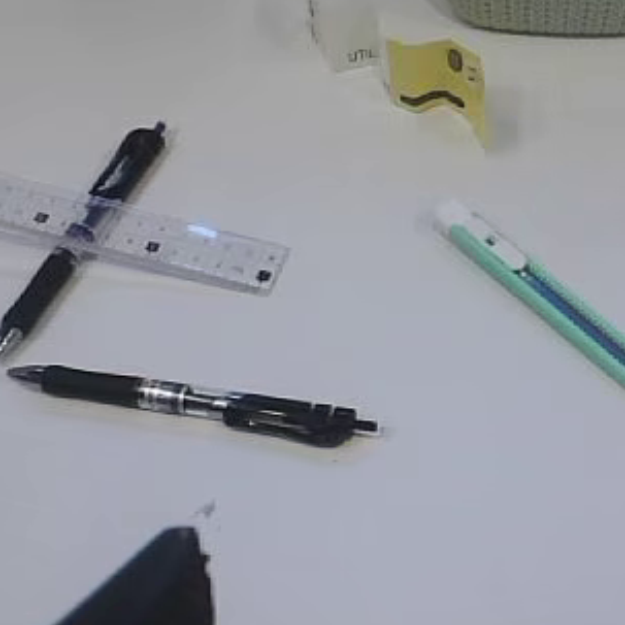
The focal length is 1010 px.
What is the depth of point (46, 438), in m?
0.387
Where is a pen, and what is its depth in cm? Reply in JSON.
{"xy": [194, 403], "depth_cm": 38.8}
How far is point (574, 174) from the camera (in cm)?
47.5
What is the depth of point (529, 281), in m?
0.423
